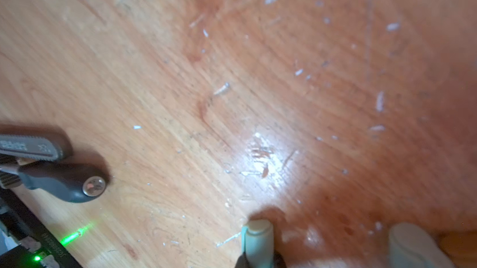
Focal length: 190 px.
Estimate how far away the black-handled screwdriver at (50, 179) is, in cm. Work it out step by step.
Actual span ≈ 2.0 cm
Edge pixels: (50, 193), (52, 162)
Span in pixels = √((52 - 50)² + (193 - 162)²) = 31 px
Depth = focal length · actual span / span in pixels = 190 · 2.0 / 31 = 12.3 cm
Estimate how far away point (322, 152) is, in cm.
6.9
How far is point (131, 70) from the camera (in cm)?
9.1
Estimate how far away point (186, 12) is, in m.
0.071
